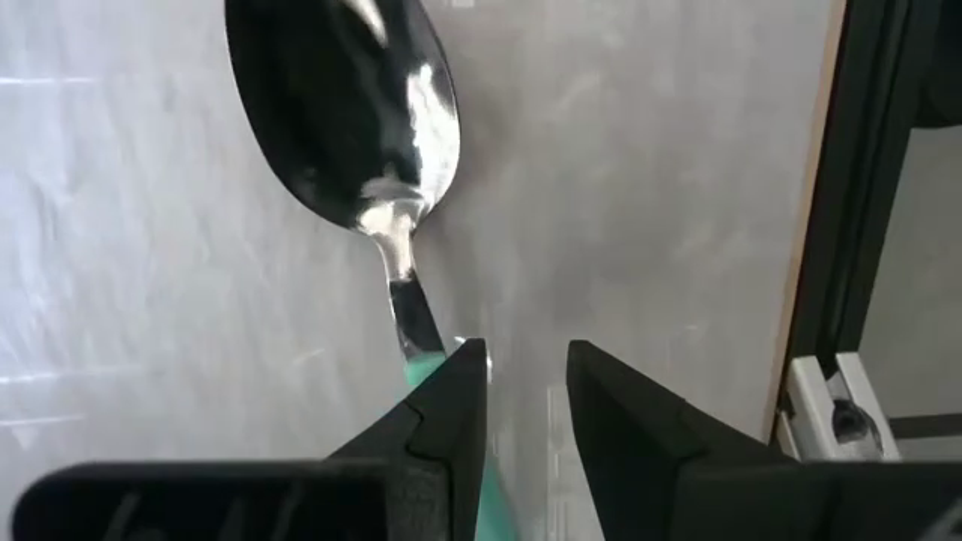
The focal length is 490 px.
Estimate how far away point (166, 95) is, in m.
0.10
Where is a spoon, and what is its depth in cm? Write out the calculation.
Location: (341, 75)
Endpoints: (299, 200), (459, 147)
Apparent size = sqrt((459 - 299)**2 + (200 - 147)**2) = 169 px
True size ~ 3.3 cm
Distance = focal length * true size / apparent size = 490 * 3.3 / 169 = 9.6 cm
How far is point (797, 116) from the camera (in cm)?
11.0
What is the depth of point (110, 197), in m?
0.10
